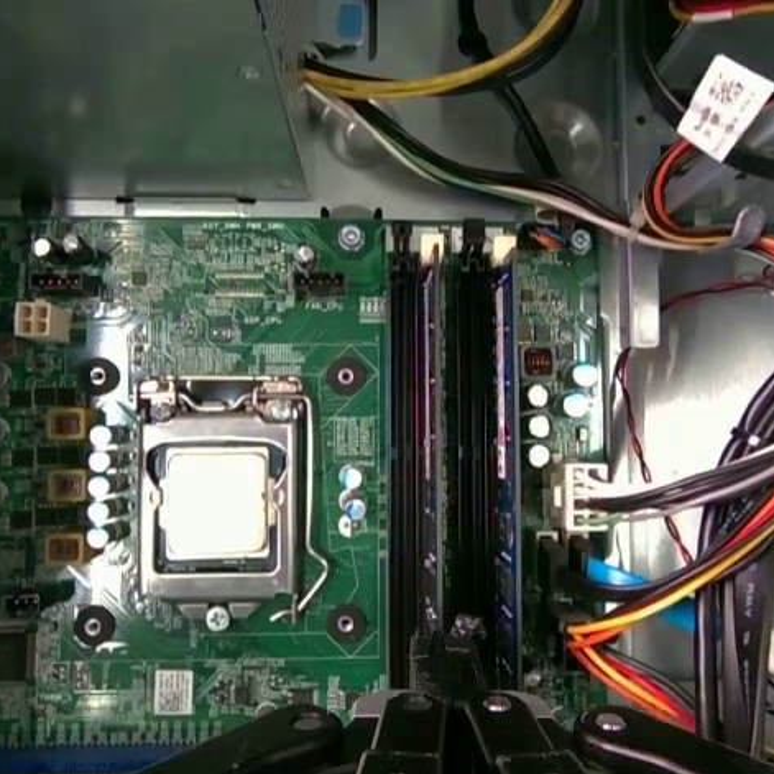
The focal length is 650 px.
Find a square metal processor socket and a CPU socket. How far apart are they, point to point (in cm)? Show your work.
Square metal processor socket: at (214, 518), depth ≈ 19.1 cm
CPU socket: at (225, 483), depth ≈ 19.2 cm
Offset across the image ≈ 1.1 cm
Depth offset = 19.2 - 19.1 = 0.1 cm
Total distance = √(offset across the image² + depth offset²) = √(1.1² + 0.1²) = 1.1 cm
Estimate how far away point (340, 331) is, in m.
0.202
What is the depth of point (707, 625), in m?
0.157
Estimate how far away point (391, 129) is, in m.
0.195
